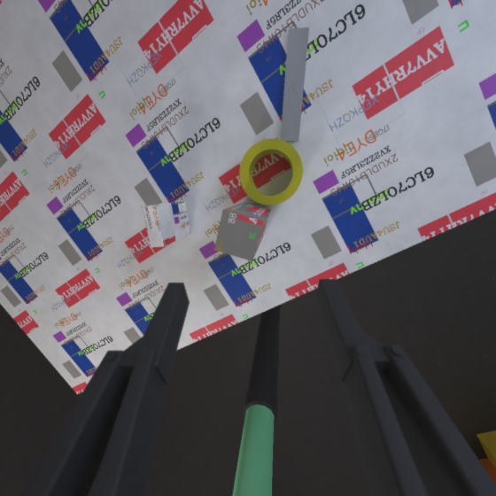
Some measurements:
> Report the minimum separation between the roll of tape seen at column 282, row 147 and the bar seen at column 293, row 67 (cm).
0.6 centimetres.
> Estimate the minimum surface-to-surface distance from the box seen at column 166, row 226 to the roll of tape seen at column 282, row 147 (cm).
13.5 centimetres.
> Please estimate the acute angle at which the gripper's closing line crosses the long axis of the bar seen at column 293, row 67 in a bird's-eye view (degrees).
86 degrees.
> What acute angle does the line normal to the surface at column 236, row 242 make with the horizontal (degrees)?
90 degrees.
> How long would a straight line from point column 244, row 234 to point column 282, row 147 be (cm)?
17.5 centimetres.
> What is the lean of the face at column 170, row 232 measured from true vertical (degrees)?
0 degrees.
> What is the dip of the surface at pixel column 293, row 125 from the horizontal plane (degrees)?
0 degrees.
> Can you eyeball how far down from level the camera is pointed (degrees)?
72 degrees.
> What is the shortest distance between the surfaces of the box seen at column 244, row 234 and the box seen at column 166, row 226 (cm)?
10.7 centimetres.
